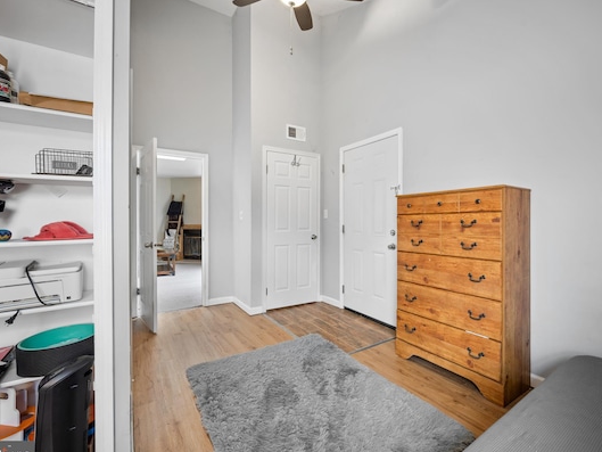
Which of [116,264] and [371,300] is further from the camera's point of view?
[371,300]

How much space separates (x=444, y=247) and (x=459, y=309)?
0.45 meters

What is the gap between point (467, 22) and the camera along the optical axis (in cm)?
233

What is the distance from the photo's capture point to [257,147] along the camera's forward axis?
370cm

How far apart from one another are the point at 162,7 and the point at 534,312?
527 centimetres

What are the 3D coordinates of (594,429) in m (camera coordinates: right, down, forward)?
(0.99, 0.69, 0.90)

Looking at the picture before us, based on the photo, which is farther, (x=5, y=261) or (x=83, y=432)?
(x=5, y=261)

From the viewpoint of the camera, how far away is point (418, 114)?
110 inches

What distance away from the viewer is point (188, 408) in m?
1.93

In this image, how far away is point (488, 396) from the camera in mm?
1815

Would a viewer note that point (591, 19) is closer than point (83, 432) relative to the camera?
No

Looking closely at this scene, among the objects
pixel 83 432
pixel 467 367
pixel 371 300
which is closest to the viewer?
pixel 83 432

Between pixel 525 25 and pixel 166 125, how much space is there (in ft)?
12.7

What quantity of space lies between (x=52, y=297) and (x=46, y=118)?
0.93m

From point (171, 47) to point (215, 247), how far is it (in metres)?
2.73

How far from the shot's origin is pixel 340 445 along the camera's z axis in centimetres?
151

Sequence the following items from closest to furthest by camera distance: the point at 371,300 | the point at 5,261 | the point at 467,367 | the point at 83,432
1. the point at 83,432
2. the point at 5,261
3. the point at 467,367
4. the point at 371,300

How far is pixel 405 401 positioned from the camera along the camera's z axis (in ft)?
6.02

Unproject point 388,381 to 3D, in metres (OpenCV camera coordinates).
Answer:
(0.65, 1.15, 2.07)

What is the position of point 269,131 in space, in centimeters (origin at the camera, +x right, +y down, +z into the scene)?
(-41, -125, 379)

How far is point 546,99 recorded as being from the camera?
6.11ft

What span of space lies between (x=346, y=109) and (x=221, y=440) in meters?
3.62

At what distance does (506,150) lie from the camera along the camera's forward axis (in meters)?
2.09
